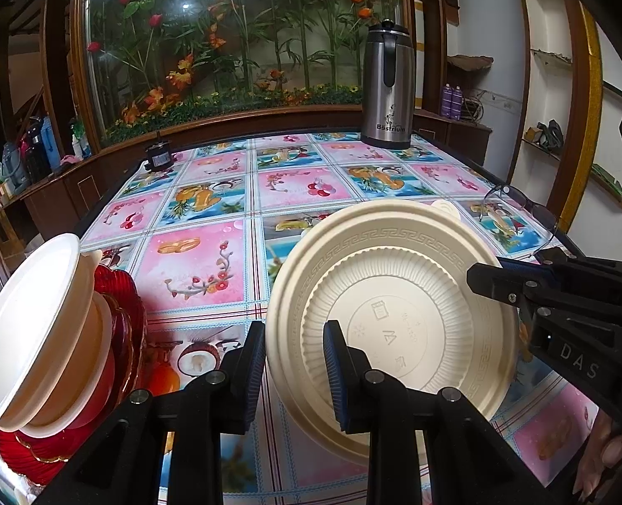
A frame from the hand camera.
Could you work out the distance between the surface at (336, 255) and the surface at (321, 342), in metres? 0.052 metres
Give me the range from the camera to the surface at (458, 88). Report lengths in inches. 43.7 inches
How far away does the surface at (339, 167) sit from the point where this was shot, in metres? 0.450 metres
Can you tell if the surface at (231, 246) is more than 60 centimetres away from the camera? no
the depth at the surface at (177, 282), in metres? 0.229 metres
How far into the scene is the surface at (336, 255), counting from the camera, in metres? 0.152 metres
